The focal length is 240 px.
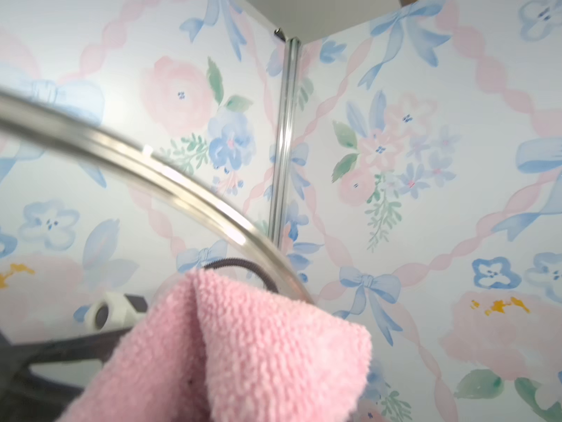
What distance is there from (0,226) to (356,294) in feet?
2.26

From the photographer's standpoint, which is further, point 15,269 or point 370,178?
point 370,178

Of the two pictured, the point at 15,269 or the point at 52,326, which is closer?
the point at 15,269

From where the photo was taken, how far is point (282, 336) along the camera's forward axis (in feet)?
0.20

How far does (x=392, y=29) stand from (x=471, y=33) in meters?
0.15

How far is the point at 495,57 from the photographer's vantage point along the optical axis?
1.480 feet

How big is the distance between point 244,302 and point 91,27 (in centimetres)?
50.1

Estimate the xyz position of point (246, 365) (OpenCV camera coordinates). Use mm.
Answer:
(-8, 35, 56)

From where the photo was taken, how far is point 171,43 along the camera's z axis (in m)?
0.45

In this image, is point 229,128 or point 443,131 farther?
point 229,128

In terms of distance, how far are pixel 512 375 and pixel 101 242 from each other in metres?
0.77

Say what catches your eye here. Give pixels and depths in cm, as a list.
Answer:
- cloth (241, 347): 5.8 cm

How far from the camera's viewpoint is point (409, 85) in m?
0.53

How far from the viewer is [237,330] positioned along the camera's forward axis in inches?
2.41

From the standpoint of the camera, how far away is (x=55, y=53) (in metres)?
0.32

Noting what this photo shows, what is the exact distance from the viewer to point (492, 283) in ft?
1.52

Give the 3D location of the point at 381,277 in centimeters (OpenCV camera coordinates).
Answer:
(23.9, 15.0, 58.3)

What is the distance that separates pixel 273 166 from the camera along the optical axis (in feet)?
2.44
